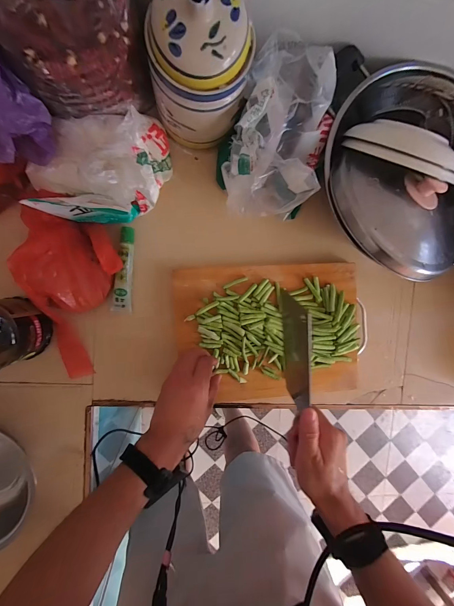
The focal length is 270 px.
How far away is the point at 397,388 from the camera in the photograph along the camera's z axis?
55.6 cm

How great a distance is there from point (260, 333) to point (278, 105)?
341mm

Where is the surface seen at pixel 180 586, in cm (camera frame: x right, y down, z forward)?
(-7.9, 48.2, 44.3)

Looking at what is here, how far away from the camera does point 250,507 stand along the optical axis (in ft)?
1.895

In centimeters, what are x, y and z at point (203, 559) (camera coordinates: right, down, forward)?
(-4.6, 48.3, 49.4)

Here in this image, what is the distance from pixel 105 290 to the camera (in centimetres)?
44.6

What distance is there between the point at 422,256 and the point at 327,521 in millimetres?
393

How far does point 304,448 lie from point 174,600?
13.98 inches

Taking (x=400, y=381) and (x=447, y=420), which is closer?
(x=400, y=381)

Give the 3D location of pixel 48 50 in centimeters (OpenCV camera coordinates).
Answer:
(-18.9, -26.7, 29.1)

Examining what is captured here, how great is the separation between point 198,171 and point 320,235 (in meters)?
0.249

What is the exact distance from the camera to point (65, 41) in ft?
0.974

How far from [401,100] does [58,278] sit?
0.606 metres

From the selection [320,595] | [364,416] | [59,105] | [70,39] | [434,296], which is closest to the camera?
[70,39]

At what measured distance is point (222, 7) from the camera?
0.303 m

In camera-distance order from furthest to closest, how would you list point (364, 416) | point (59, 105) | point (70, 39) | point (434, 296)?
point (364, 416), point (434, 296), point (59, 105), point (70, 39)

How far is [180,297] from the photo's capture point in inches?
18.26

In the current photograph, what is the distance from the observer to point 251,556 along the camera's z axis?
486 millimetres

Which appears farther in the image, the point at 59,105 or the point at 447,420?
the point at 447,420

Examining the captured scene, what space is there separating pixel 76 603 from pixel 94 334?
323 millimetres

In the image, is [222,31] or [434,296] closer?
[222,31]

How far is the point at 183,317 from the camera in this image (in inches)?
18.45

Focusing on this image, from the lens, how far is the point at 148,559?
46.9cm
